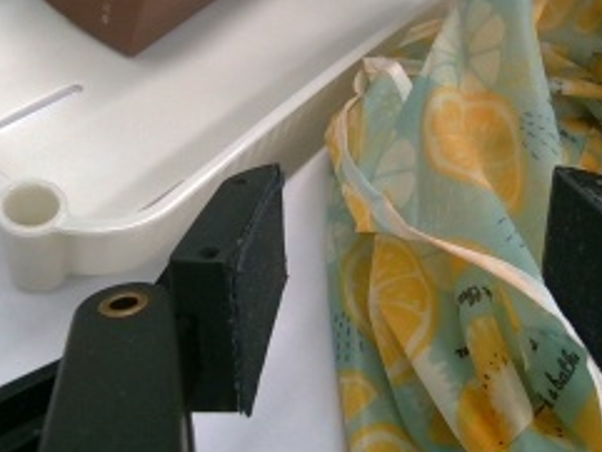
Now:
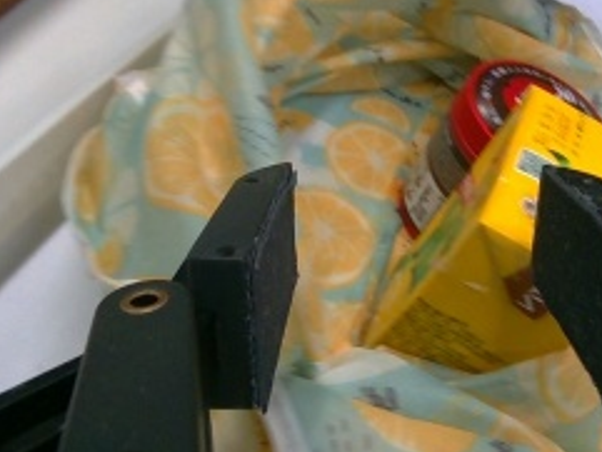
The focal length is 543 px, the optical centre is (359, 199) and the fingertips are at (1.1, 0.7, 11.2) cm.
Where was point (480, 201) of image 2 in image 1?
out of view
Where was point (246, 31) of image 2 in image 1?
[535, 40]
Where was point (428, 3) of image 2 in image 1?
out of view
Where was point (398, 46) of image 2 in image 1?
[574, 82]
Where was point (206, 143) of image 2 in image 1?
[468, 132]
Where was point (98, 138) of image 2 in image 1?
[356, 109]
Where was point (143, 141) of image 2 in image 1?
[423, 118]
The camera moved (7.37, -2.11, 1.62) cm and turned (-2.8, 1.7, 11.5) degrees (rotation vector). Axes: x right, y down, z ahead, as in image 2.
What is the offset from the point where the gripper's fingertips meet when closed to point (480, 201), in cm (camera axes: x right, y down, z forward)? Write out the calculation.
In image 1: out of view, so can't triangulate
Estimated depth ≈ 13.5 cm
Right of the camera = (x - centre x) * depth / focal length = (480 - 359) * 13.5 / 543 = 3.0 cm
Down from the camera = (y - centre y) * depth / focal length = (201 - 199) * 13.5 / 543 = 0.0 cm
From the fingertips = (right, down, depth) - fingertips = (3.0, 0.0, 13.5) - (1.1, 0.7, 11.2) = (1.9, -0.7, 2.3) cm
Would the fingertips close on that exact spot? no
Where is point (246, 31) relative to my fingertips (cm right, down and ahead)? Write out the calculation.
In image 1: (535, 40)
Lens distortion: small
Corrected for the turn = (535, 40) rotated by (2.8, -1.7, -11.5) degrees = (482, -18)
Parallax in x = 482 - 246 = 236 px
Pixels from centre = 482 - 359 = 123 px
Depth = (focal length * move right - pixels from centre * move ahead) / parallax = (543 * 7.37 - 123 * 1.62) / 236 = (4001.91 - 199.26) / 236 = 3802.65 / 236 = 16.1 cm
Right of the camera = (x - centre x) * depth / focal length = (246 - 359) * 16.1 / 543 = -3.4 cm
Down from the camera = (y - centre y) * depth / focal length = (31 - 199) * 16.1 / 543 = -5.0 cm
From the fingertips = (right, down, depth) - fingertips = (-3.4, -5.0, 16.1) - (1.1, 0.7, 11.2) = (-4.5, -5.7, 4.9) cm
Would the fingertips close on that exact spot? no
